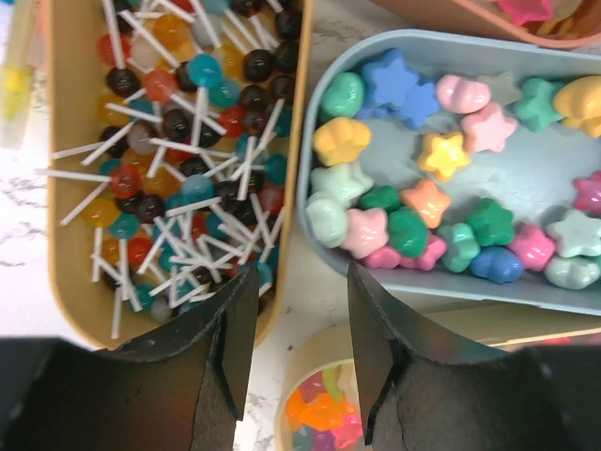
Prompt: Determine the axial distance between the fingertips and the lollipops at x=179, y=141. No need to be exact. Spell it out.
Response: five centimetres

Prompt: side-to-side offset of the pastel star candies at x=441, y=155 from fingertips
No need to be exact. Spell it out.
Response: six centimetres to the right

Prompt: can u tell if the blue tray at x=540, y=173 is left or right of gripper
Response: right

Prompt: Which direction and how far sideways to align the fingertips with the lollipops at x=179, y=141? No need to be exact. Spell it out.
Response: five centimetres to the left

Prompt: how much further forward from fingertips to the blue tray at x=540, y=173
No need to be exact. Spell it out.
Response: five centimetres

